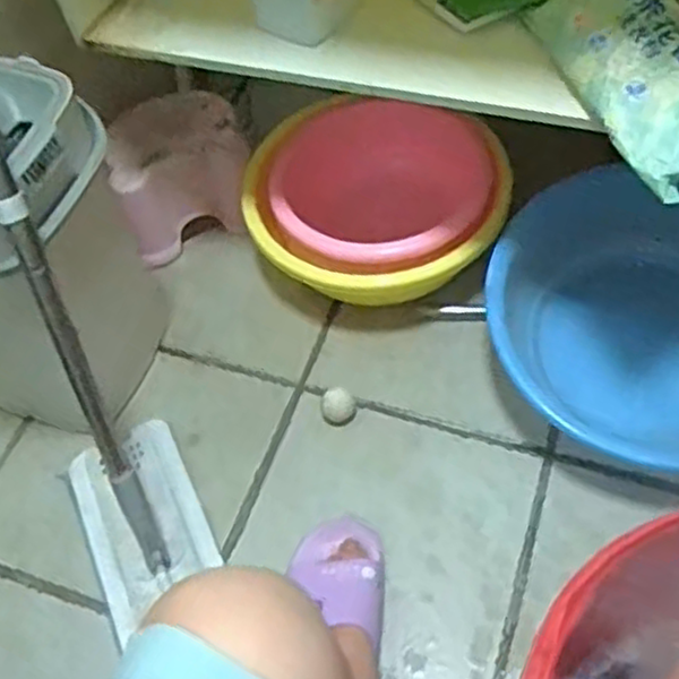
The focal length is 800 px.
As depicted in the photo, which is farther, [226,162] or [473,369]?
[226,162]

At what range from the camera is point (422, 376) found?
0.97 m

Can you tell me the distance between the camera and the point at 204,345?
1.03 meters

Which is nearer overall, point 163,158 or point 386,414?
point 386,414

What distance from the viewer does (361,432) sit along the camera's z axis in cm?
94.2

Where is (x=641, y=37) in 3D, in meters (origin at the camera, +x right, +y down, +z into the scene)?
(0.245, -0.245, 0.623)

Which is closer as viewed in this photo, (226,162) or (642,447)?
(642,447)

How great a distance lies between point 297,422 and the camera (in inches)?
37.46

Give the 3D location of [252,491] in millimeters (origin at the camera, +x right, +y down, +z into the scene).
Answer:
(-96, 169, 914)

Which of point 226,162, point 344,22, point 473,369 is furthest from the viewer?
point 226,162

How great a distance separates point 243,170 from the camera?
42.43 inches

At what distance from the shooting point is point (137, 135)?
3.328 ft

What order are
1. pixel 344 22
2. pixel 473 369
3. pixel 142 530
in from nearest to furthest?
pixel 344 22
pixel 142 530
pixel 473 369

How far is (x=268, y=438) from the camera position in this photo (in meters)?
0.94

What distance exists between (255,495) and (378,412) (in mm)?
167

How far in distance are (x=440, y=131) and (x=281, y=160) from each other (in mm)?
258

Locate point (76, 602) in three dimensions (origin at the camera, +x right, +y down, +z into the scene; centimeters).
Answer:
(-27.9, 27.8, 88.9)

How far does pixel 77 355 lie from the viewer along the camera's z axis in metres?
0.75

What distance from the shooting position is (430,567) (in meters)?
0.83

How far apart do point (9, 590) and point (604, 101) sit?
0.77 metres

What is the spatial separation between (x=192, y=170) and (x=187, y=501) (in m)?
0.44

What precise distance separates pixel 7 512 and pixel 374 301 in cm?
48.0

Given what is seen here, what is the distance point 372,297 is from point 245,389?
193 millimetres
